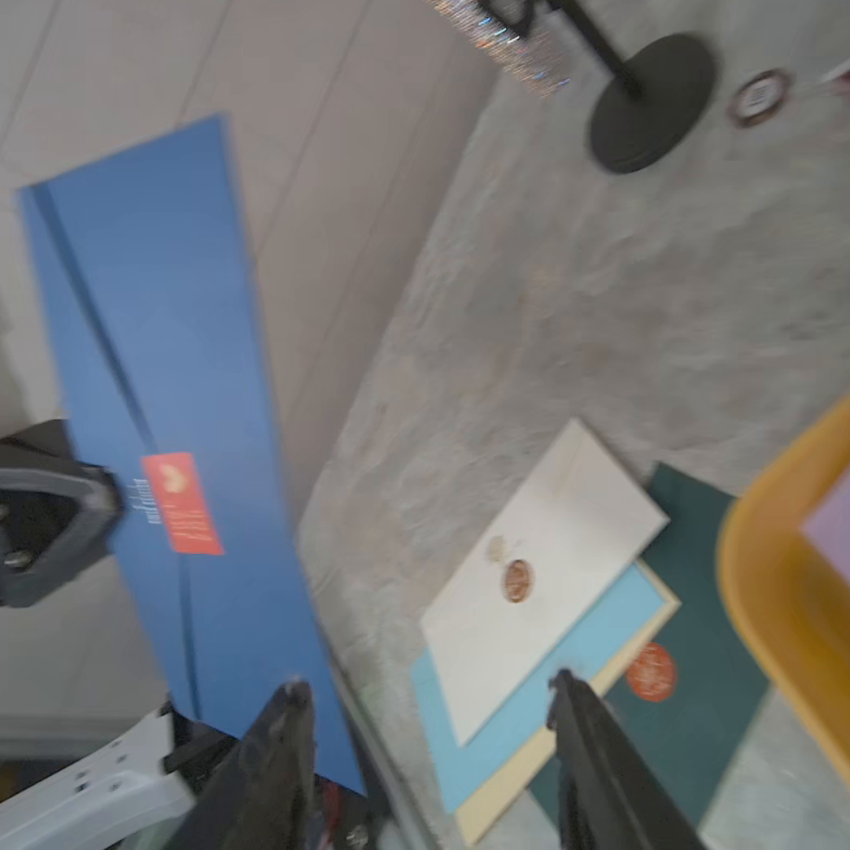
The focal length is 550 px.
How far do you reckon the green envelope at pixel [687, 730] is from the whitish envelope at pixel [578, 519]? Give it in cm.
Best guess: 13.7 centimeters.
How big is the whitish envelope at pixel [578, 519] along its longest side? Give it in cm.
22.6 centimeters end to end.
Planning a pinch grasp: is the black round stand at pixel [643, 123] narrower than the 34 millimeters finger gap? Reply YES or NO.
NO
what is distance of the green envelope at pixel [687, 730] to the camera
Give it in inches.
Looks like 12.0 inches.
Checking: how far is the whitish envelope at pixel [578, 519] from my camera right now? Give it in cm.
Looks like 40.5 centimeters.
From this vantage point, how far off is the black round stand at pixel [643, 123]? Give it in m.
0.469 meters.
